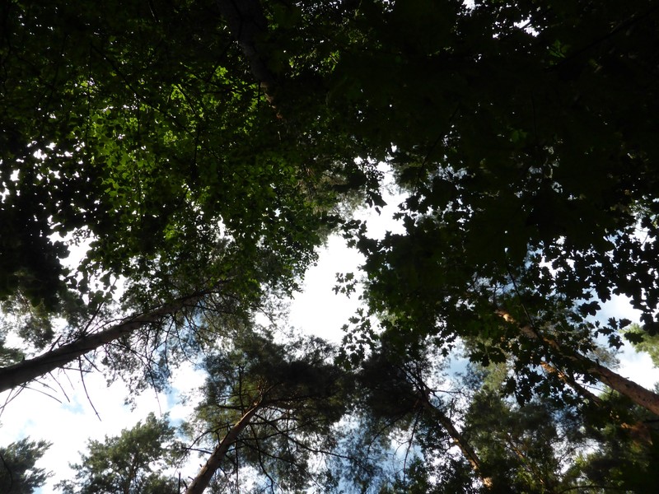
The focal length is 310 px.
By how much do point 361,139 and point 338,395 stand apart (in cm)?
903

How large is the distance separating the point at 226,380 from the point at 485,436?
976 cm

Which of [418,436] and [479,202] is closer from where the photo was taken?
[479,202]

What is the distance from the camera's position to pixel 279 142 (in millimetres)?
4664

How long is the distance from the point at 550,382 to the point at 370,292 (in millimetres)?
2235

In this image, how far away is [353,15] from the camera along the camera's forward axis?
588 cm

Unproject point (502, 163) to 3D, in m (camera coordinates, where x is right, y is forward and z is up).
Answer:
(0.78, 1.39, 0.38)

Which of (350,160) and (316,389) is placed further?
(316,389)

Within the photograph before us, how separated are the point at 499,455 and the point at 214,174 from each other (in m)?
8.56

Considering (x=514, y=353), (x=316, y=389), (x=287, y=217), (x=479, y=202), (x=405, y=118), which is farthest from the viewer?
(x=316, y=389)

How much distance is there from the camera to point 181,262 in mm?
5883

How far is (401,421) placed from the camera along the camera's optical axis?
11820mm

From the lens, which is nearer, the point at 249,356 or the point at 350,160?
the point at 350,160

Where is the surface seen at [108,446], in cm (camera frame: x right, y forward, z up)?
(-1172, 1638, -1059)

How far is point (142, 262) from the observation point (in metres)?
5.22

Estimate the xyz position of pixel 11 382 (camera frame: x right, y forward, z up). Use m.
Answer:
(-4.44, 4.30, -1.89)

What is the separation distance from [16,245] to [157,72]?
9.13ft

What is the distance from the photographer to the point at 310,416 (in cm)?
997

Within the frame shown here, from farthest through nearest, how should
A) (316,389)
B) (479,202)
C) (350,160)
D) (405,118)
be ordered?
(316,389) → (350,160) → (405,118) → (479,202)

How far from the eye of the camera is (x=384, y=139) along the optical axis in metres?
2.21

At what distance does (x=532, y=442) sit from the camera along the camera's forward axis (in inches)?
424

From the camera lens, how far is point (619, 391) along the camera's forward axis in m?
7.40

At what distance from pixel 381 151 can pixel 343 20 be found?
4.17 m
